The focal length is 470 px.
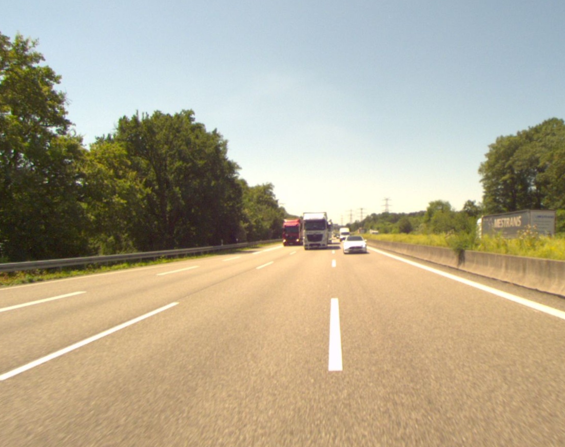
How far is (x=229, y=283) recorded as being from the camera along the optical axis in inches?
657

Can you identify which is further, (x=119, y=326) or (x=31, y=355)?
(x=119, y=326)

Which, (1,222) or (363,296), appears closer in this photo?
(363,296)

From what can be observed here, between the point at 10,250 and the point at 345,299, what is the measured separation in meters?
22.6

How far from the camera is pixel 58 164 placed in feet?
99.8

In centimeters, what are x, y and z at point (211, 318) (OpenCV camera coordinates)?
(-137, 197, 978)

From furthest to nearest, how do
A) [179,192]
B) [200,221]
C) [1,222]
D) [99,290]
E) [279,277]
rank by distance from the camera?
[200,221]
[179,192]
[1,222]
[279,277]
[99,290]

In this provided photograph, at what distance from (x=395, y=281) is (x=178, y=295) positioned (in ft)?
22.3

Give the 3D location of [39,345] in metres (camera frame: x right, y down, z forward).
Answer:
(-3.84, 1.99, 8.06)

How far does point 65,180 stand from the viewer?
2968cm

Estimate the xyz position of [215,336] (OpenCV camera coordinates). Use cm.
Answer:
(-106, 192, 802)

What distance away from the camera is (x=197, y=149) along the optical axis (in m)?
49.0

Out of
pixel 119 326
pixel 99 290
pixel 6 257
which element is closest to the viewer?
pixel 119 326

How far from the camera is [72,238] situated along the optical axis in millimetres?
32620

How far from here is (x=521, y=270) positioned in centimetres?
1179

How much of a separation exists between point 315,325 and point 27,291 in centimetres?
1244

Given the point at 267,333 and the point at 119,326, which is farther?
the point at 119,326

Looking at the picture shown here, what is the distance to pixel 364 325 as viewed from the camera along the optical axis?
8.26 metres

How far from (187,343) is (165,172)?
156 ft

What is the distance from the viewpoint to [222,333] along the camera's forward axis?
27.1 ft

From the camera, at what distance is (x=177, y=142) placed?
4784cm

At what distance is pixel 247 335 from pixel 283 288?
267 inches

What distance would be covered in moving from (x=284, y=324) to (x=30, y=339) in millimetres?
4353
